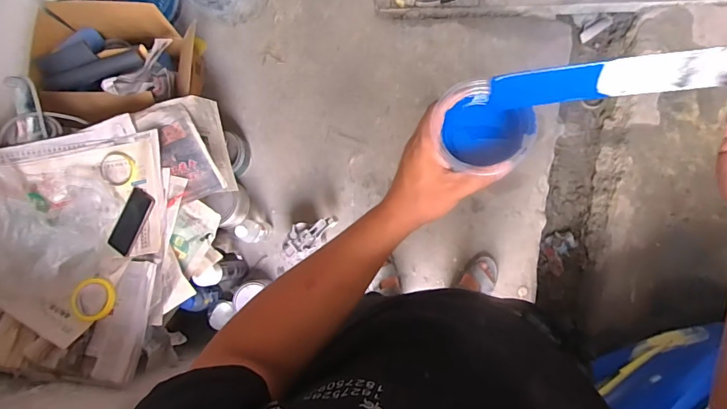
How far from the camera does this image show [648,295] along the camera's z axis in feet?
4.233

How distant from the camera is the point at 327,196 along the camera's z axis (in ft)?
4.554

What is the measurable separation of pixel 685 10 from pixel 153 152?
1.662 m

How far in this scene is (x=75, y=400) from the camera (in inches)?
35.02

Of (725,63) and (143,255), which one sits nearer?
(725,63)

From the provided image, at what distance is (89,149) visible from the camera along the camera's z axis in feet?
3.377

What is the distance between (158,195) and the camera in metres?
1.013

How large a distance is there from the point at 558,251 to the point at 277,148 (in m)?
1.034

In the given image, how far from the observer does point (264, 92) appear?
56.60 inches

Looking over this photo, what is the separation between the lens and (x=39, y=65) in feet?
3.660

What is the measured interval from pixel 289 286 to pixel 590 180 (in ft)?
4.776

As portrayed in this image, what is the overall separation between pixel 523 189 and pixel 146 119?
1.112 meters

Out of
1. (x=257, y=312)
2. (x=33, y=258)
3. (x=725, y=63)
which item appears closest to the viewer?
(x=725, y=63)

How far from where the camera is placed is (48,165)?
96.2 cm

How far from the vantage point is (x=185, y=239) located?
3.330ft

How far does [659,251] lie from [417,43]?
1.023 m

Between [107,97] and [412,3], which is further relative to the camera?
[412,3]

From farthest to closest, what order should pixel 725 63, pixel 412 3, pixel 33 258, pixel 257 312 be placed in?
1. pixel 412 3
2. pixel 33 258
3. pixel 257 312
4. pixel 725 63

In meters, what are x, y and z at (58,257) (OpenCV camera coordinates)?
(-0.700, 0.122, 0.951)

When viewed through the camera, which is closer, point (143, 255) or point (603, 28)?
point (143, 255)

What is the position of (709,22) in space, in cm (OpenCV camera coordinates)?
(111.8, -58.6, 133.8)

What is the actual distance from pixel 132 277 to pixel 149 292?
0.059 m

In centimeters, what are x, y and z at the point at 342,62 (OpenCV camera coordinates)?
(-7.2, -49.4, 143.7)
